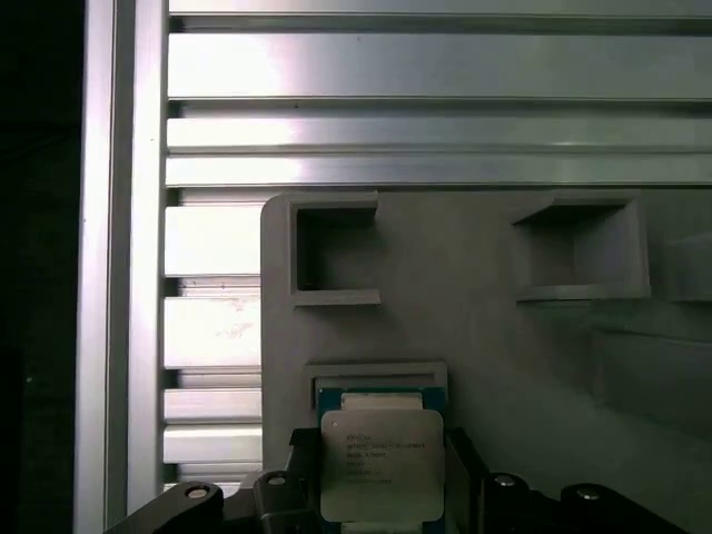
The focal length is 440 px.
relative depth point (x=21, y=315) wrt the grey fixture plate at (x=478, y=323): 0.817m
the grey fixture plate at (x=478, y=323) ↔ the cpu at (x=381, y=458) distance: 0.072m
point (x=21, y=315) ↔ point (x=500, y=85) distance: 1.172m
3D distance between point (x=680, y=68) and point (x=504, y=427): 0.185m
point (x=680, y=68) camera depth: 0.205m
3D distance between point (x=655, y=147) and point (x=467, y=292): 0.114m
the cpu at (x=381, y=458) distance to camera: 0.149m
depth at point (x=467, y=292): 0.189m
